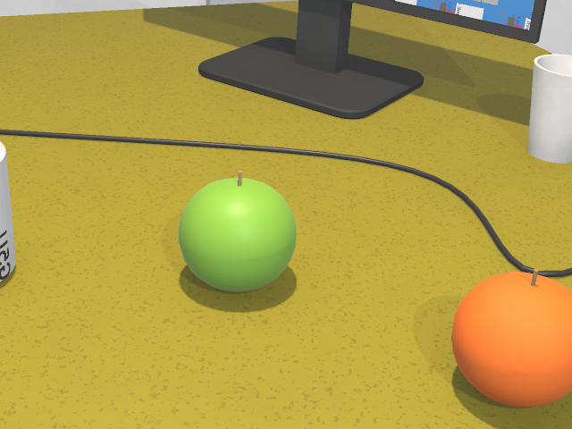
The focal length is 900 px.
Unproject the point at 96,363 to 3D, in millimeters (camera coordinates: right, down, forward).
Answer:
(-115, 90, 550)

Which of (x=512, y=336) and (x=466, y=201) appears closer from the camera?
(x=512, y=336)

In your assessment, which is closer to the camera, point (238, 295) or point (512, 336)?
point (512, 336)

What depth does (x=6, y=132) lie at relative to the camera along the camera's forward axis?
2.756 feet

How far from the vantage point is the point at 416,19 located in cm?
128.4

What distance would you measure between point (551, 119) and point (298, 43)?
32.1cm

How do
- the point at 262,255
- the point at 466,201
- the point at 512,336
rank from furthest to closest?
the point at 466,201
the point at 262,255
the point at 512,336

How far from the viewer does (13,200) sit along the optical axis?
72.9cm

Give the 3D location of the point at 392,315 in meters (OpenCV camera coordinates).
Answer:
(0.073, 0.069, 0.614)

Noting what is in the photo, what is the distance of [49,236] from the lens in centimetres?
68.2

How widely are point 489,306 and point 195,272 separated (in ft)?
0.665

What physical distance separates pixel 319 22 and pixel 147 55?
0.212m

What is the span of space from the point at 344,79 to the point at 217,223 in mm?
460

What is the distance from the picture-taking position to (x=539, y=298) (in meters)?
0.507

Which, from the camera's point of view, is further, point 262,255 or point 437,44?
point 437,44

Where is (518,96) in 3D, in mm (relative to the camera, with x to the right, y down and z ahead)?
(262, -132, 1019)

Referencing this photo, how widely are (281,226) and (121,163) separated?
0.838 feet

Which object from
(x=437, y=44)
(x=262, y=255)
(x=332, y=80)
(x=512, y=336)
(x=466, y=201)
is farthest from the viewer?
(x=437, y=44)

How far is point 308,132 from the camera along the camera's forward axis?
2.923 ft

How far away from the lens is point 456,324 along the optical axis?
1.739 feet

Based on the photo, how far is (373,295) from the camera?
635 millimetres

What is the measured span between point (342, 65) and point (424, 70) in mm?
116

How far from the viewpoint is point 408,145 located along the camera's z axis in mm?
878
